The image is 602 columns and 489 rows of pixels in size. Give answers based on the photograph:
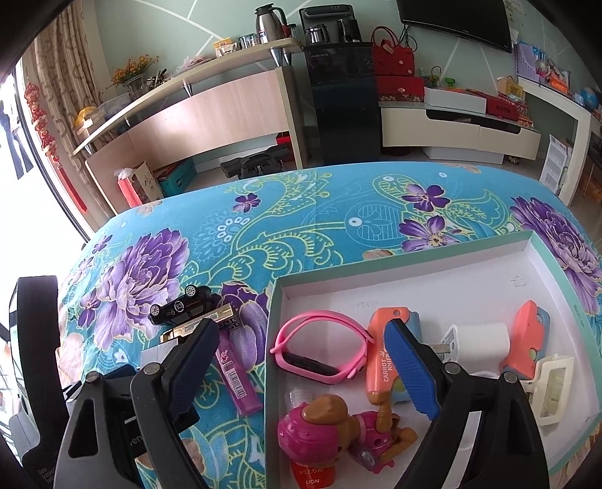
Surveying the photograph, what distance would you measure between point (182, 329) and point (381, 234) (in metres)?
0.222

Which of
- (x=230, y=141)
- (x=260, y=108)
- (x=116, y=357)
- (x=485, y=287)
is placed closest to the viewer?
(x=485, y=287)

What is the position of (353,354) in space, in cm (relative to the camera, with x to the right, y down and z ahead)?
(4.0, 7.3, 16.1)

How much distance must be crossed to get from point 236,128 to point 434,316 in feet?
4.689

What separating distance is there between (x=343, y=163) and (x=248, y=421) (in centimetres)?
124.2

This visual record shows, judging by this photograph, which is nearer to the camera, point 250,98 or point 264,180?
point 264,180

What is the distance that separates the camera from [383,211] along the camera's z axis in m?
0.259

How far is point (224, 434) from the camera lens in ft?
0.431

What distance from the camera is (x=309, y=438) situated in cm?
8.3

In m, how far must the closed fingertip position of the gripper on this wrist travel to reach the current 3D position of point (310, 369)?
0.040

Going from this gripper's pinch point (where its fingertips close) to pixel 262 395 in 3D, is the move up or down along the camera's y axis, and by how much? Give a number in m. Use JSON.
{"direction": "down", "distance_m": 0.068}

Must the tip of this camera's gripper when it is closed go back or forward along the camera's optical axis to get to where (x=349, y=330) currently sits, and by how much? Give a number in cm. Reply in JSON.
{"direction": "forward", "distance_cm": 4.7}

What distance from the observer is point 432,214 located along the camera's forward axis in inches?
9.50

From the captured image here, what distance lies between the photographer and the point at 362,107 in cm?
93.3

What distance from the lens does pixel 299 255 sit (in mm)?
242

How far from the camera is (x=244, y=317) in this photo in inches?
8.22

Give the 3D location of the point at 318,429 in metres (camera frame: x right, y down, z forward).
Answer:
(0.009, 0.079, 0.085)

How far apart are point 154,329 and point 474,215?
40.2cm

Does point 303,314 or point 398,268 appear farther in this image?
point 398,268

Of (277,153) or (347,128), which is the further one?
(277,153)

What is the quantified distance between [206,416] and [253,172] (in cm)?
108.6

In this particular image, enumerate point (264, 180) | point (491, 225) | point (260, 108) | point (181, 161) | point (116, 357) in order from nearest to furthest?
point (116, 357) → point (491, 225) → point (264, 180) → point (260, 108) → point (181, 161)

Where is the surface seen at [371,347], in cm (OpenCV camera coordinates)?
(4.8, 5.9, 14.2)

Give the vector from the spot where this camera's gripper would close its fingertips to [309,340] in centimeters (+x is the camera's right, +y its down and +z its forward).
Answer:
(0.6, 2.9, 4.8)

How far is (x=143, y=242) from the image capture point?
1.080 ft

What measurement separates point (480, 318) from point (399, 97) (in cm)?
137.3

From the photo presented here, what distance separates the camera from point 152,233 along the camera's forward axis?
338 millimetres
